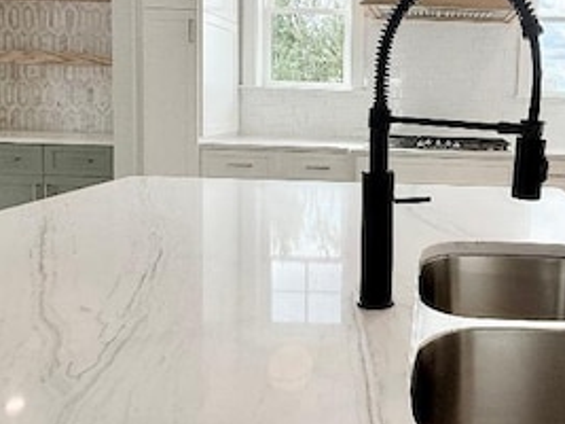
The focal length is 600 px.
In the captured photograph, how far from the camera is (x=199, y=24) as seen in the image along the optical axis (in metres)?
3.52

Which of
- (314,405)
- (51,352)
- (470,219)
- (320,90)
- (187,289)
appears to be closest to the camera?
(314,405)

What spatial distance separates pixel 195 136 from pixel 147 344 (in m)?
2.99

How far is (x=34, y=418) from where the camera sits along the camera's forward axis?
614 millimetres

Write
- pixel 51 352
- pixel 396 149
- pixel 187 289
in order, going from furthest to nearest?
pixel 396 149
pixel 187 289
pixel 51 352

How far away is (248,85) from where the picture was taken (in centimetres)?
424

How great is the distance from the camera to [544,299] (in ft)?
3.73

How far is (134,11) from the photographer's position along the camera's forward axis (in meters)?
3.61

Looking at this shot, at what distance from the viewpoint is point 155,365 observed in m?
0.70

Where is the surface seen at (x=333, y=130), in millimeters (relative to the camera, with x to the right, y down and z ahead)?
(368, -572, 4170)

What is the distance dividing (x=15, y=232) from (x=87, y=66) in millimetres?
3537

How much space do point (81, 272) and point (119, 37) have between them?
2911 mm

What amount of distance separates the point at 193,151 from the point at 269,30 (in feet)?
3.62

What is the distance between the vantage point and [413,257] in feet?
3.55

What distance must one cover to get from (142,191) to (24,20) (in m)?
3.47

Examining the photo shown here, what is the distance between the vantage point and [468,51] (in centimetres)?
379

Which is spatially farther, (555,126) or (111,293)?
(555,126)

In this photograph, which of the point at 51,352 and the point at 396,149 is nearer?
the point at 51,352

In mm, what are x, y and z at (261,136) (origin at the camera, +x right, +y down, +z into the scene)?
(-113, -528, 4234)

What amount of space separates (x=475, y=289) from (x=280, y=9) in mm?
3359

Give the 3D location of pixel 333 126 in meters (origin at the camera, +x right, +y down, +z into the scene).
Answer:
(0.37, -0.60, 4.16)

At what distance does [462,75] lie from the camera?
3.83 m

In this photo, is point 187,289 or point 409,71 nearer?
point 187,289
